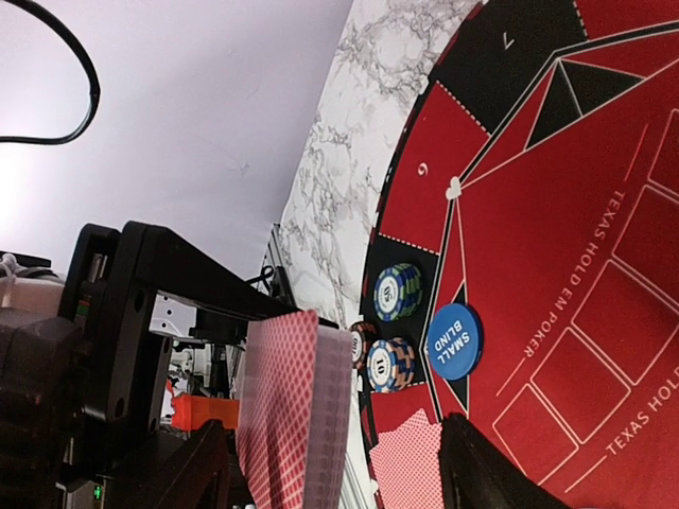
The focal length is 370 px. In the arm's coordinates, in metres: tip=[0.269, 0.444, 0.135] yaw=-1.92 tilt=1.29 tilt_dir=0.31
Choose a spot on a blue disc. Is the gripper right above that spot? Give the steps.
Blue disc: pixel (456, 333)
Where the gripper would land: (334, 437)
Offset right in the image ≈ -0.066 m, after correcting for the viewing angle (in raw pixels, the point is right of the landing spot)
Offset up in the image ≈ 0.048 m
Image right, in the arm's axes = (cos(yaw), sin(yaw)) = (cos(-1.92), sin(-1.92)) = (-0.342, -0.940)
Image up, in the arm's axes = (-sin(yaw), cos(yaw)) = (0.940, -0.342)
Move = offset right · image right + offset up · image up = -0.066 · (-0.342, -0.940) + 0.048 · (0.940, -0.342) = (0.068, 0.046) m
Target = tip + move = (0.269, 0.444) + (0.068, 0.046) = (0.337, 0.490) m
Distance to move = √(0.068² + 0.046²) = 0.082 m
Lined up (within 0.02 m)? 0.082 ≥ 0.02, so no
